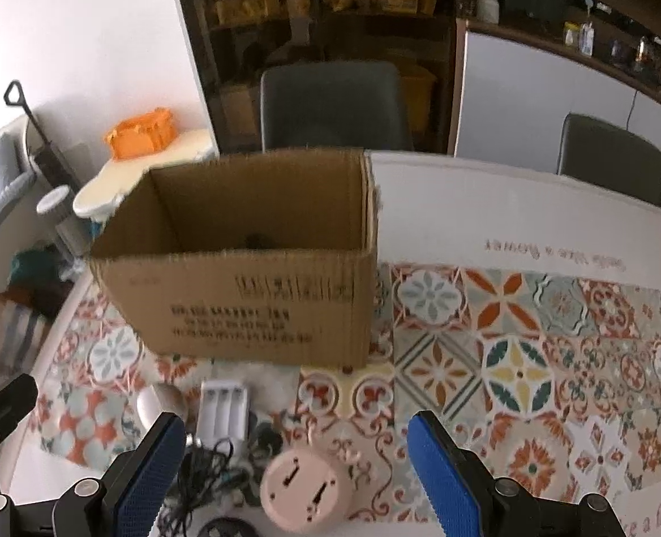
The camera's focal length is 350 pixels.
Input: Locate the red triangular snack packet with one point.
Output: I can't tell, because I don't see any red triangular snack packet.
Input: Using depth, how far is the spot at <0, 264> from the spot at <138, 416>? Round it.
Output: Roughly 68 inches.
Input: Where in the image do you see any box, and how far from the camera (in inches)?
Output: <246, 298>, 10 inches
